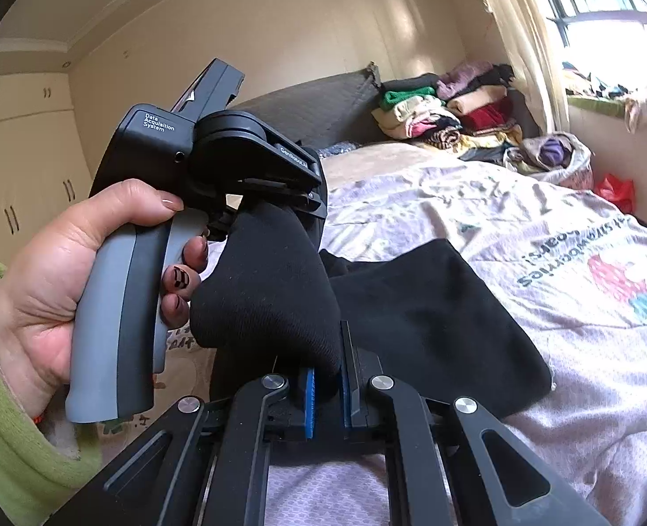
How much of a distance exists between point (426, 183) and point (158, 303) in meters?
0.581

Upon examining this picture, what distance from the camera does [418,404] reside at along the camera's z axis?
0.065 metres

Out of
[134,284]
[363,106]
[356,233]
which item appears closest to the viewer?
[134,284]

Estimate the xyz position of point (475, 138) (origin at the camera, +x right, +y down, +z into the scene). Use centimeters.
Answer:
(87.5, -71.6, 127.3)

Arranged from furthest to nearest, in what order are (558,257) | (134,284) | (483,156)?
(483,156) → (558,257) → (134,284)

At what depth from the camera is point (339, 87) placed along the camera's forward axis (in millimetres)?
1698

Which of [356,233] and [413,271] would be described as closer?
[413,271]

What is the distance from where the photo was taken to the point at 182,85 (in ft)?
5.727

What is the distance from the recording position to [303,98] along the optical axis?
173.4 centimetres

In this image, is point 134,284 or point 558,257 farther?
point 558,257

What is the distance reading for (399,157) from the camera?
101.8cm

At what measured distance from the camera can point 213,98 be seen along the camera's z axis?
12.4cm

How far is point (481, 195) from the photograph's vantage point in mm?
448

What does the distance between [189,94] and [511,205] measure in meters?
0.453

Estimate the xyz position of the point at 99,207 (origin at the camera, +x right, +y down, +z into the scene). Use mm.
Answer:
(-88, -21, 78)

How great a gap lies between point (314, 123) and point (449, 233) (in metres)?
1.746

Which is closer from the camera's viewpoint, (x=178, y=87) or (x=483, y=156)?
(x=483, y=156)

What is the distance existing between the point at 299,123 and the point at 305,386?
200.5 cm

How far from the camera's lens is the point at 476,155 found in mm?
1308

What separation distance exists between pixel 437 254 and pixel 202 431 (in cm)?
26.6

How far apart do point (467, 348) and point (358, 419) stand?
0.458 feet

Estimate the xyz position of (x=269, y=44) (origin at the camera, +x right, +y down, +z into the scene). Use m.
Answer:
(-0.452, -1.789, 1.666)

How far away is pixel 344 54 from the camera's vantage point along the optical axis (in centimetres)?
173.2
